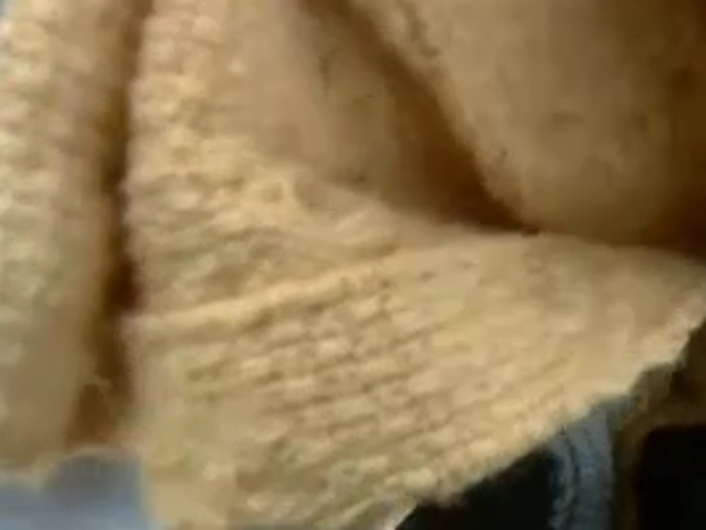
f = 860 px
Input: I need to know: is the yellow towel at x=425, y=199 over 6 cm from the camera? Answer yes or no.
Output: Yes
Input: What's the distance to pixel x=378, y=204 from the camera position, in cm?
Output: 8.6 cm
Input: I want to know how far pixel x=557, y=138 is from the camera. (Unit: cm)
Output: 8.6 cm
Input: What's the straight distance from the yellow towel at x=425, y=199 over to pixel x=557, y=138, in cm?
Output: 1.5 cm
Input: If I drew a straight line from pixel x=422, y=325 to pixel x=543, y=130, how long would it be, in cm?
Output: 2.4 cm
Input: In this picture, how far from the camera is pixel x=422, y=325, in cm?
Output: 8.3 cm
